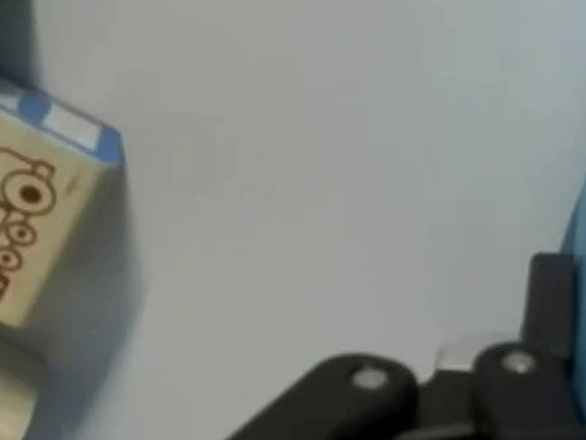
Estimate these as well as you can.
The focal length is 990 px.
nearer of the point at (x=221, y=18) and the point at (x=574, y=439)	the point at (x=574, y=439)
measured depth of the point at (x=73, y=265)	19.1 cm
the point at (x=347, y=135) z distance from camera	18.7 cm
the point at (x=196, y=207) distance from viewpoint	18.9 cm
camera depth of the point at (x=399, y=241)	19.4 cm
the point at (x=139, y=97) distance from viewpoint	18.2 cm
